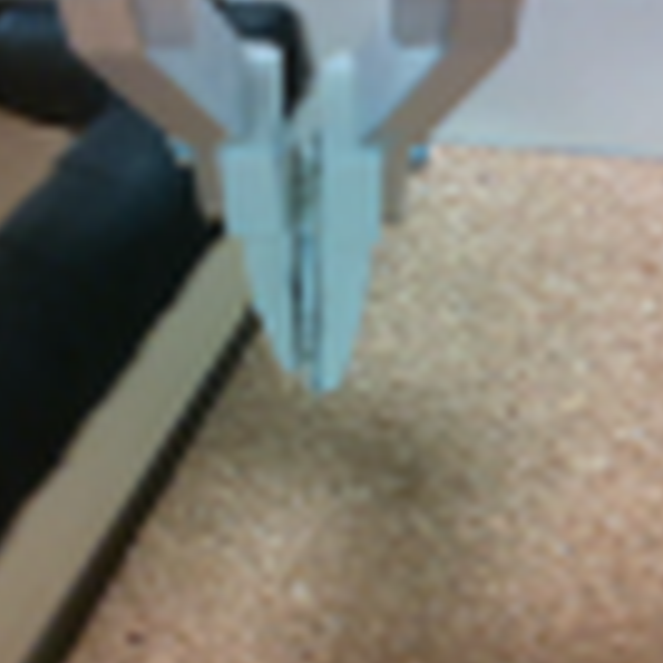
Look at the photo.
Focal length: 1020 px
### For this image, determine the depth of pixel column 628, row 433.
Along the camera's viewing axis, pixel column 628, row 433 is 29.7 centimeters out.

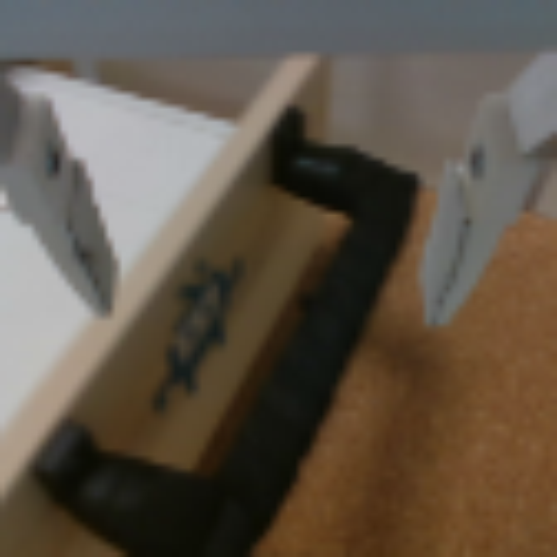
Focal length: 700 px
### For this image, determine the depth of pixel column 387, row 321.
Along the camera's viewing axis, pixel column 387, row 321 is 49.3 centimeters out.

